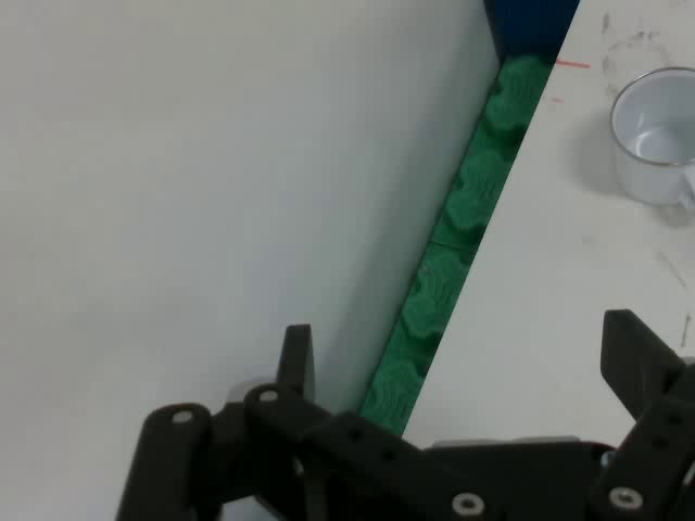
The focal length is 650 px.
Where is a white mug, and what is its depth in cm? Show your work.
Position in the image: (655, 136)
Endpoints: (652, 71), (652, 203)
Apparent size = 203 - 71 = 132 px
True size ≈ 10.5 cm
Distance from the camera = focal length * true size / apparent size = 650 * 10.5 / 132 = 51.7 cm
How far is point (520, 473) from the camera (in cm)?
11.0
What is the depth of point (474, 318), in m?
0.57
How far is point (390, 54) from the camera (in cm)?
67.5
